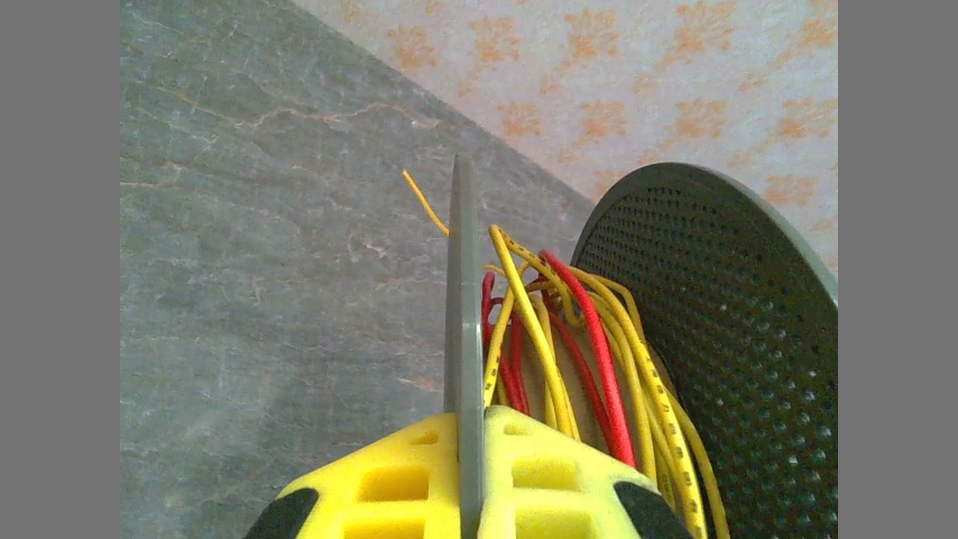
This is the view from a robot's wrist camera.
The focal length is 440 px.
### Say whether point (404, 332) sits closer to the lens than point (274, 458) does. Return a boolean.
False

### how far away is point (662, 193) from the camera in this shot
Approx. 0.136 m

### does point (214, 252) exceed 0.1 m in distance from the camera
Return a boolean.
True

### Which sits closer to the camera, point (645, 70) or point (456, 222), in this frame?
Point (456, 222)

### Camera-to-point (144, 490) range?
Approx. 0.270 m

